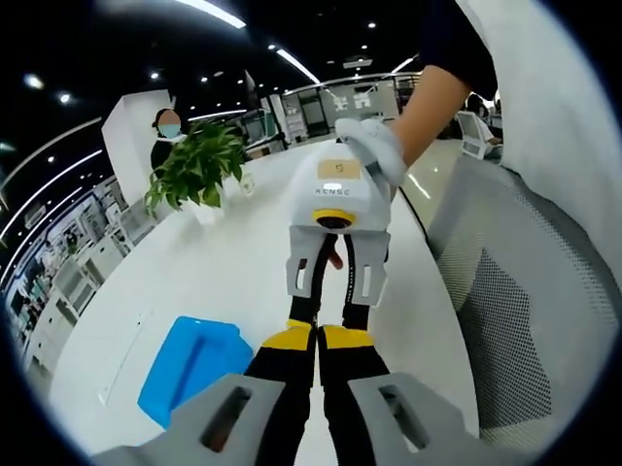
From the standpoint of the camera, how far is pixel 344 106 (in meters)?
4.801

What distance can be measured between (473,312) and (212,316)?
1.300ft

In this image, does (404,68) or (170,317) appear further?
(404,68)

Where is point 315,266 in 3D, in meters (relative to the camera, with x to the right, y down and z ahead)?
(0.000, 0.028, 0.173)

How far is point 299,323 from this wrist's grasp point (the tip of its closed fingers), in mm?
53

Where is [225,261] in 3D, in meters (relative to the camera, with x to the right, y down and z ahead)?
(-0.200, 0.063, 0.428)

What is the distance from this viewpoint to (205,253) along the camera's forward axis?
1.577 ft

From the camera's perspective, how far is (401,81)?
4092 millimetres

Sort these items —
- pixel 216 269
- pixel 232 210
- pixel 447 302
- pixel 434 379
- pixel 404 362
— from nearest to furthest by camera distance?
pixel 434 379, pixel 404 362, pixel 447 302, pixel 216 269, pixel 232 210

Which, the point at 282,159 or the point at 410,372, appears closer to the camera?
the point at 410,372

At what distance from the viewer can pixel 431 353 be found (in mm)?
169

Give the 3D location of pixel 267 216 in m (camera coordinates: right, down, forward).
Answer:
(-0.135, -0.050, 0.573)

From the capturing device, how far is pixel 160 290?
38.8 centimetres

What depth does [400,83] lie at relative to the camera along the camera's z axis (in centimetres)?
415.0

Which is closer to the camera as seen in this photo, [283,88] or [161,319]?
[161,319]

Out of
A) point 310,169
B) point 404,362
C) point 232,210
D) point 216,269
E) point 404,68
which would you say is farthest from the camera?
point 404,68

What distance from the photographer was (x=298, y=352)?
7.8 cm

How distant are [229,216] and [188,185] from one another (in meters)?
0.189

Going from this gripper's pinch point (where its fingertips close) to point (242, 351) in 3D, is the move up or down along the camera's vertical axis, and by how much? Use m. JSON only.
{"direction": "down", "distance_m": 0.087}

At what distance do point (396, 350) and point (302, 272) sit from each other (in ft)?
0.455

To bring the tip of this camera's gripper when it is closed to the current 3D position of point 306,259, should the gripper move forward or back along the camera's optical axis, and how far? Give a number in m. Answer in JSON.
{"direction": "forward", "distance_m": 0.061}

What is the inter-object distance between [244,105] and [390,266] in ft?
18.508

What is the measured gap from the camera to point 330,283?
303 mm

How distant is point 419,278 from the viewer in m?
0.264

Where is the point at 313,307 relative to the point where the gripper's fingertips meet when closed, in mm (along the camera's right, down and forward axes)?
(-5, 4, 51)

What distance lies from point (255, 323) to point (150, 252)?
0.659 metres

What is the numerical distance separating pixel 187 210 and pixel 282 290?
92.0 centimetres
